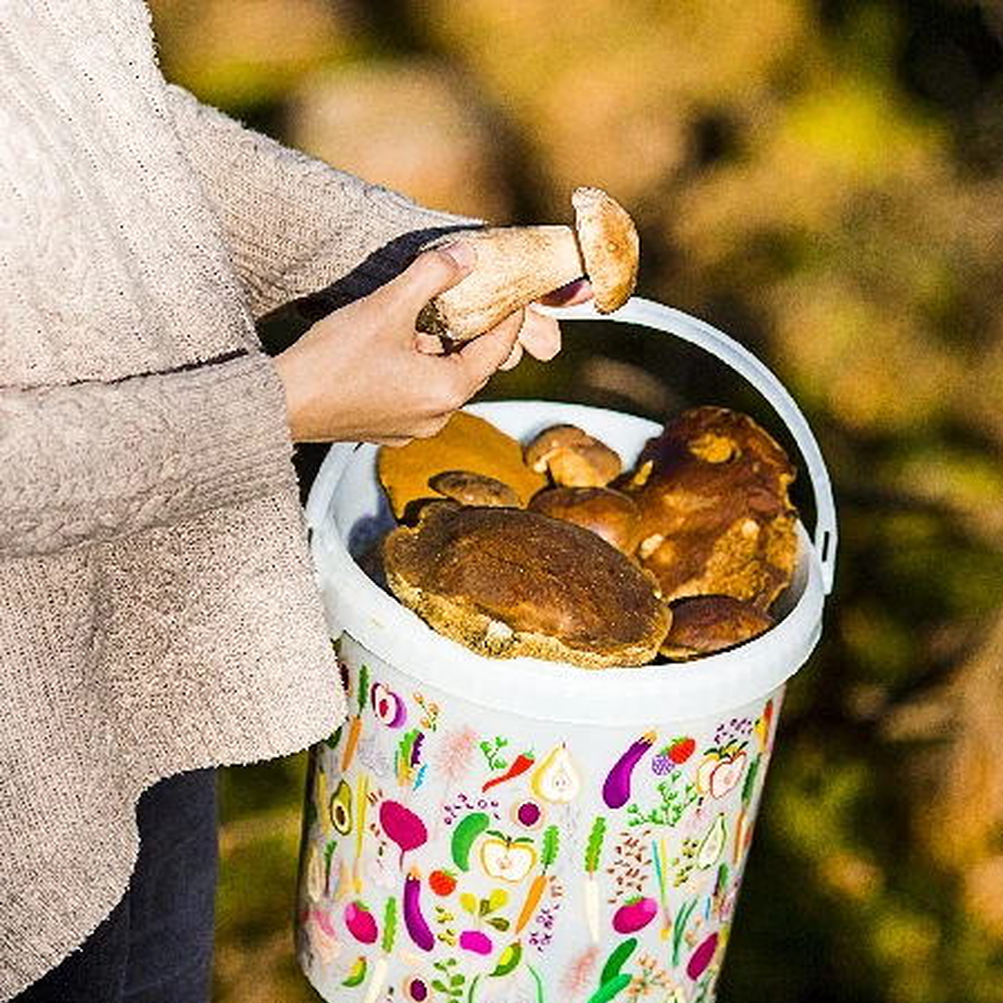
distance from camera to the brown mushroom cap at (526, 586)? Roughly is fine. 117 centimeters
In the real world, how long is the brown mushroom cap at (526, 586)? Roughly is fine. 15 centimeters
Camera distance of the white plastic bucket? Roughly is fine. 120 centimeters
